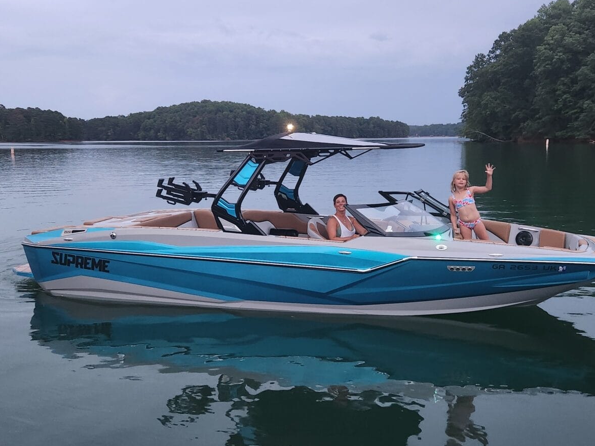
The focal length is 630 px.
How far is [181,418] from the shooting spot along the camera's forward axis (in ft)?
19.0

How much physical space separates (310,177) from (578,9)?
5722 cm

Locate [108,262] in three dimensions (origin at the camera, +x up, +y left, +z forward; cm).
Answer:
(-60, 279, 932)

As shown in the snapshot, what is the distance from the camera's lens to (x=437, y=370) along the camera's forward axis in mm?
6973

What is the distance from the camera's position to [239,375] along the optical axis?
6896mm

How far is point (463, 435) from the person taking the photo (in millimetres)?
5425

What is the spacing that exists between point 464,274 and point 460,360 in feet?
4.01

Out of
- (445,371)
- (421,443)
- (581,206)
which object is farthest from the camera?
(581,206)

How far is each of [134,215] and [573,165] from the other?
32.4 m

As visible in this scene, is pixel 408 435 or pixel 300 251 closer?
pixel 408 435

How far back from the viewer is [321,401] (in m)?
6.18

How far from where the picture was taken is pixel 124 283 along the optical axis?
941cm

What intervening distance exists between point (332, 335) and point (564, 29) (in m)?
75.7

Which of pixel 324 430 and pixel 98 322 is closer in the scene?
pixel 324 430

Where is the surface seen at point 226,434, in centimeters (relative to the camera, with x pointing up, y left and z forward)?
(-187, 62, 549)

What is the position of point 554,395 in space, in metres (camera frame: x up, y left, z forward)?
(-1.74, -2.59, 6.31)

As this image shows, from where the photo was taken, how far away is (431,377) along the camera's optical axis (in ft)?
22.2

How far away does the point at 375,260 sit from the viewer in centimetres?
819

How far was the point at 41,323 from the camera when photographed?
28.8 ft

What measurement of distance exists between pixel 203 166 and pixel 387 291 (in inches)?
1469

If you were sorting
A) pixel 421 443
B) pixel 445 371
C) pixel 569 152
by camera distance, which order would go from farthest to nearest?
pixel 569 152, pixel 445 371, pixel 421 443

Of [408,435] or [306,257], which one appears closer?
[408,435]

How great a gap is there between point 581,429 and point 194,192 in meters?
6.64
